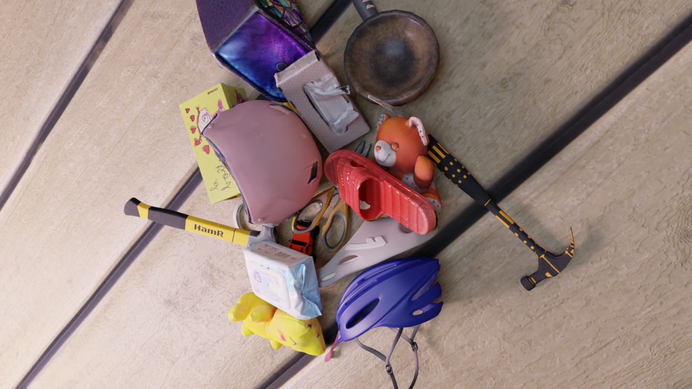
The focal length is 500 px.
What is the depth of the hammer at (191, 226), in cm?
101.9
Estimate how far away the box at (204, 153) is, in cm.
102.3
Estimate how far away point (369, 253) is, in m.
0.861
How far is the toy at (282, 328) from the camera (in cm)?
100.1
